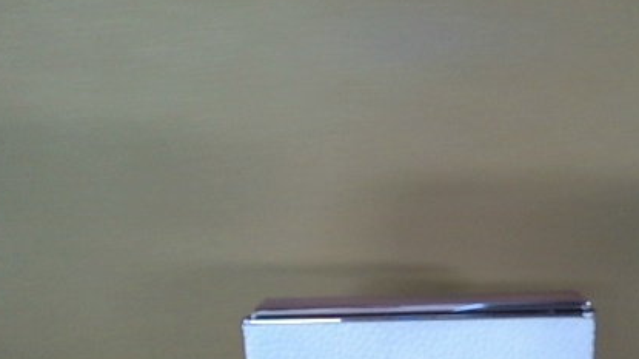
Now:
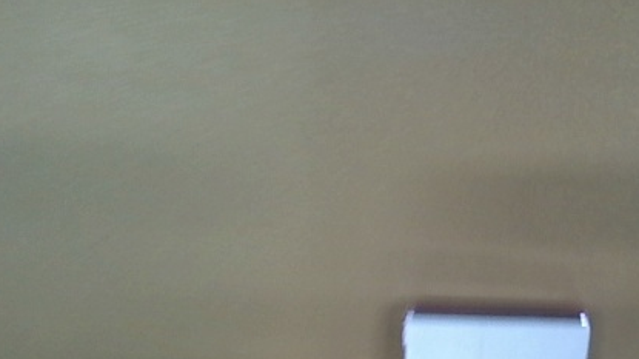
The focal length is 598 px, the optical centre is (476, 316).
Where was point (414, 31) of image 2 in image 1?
out of view
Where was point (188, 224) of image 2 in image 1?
[541, 255]
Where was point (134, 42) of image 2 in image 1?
[524, 25]
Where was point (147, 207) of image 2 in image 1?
[494, 231]
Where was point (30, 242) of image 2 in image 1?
[342, 268]
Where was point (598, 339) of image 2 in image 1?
out of view
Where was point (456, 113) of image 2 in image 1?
out of view
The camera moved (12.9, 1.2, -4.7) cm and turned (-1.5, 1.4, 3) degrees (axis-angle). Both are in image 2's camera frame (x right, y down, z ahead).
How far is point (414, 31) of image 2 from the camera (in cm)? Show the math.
Match in image 1: out of view, so can't triangulate
Estimated depth ≈ 21.8 cm
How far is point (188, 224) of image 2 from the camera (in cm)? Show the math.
Match in image 1: (541, 255)
Lens distortion: small
Without the rotation = (541, 255) rotated by (1.5, -1.4, -3) degrees = (523, 236)
Shift in x = 523 − 188 = 335 px
Pixels from centre = 523 − 476 = 47 px
Depth = (focal length × move right − pixels from centre × move ahead) / shift = (598 × 12.9 − 47 × (-4.7)) / 335 = (7714.2 − (-220.9)) / 335 = 7935.1 / 335 = 23.7 cm
